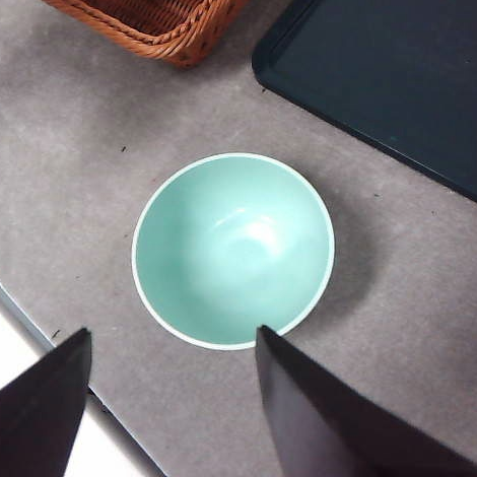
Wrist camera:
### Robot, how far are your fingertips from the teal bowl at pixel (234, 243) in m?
0.208m

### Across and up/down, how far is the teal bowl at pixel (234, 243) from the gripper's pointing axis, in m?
right 0.045m, then down 0.053m

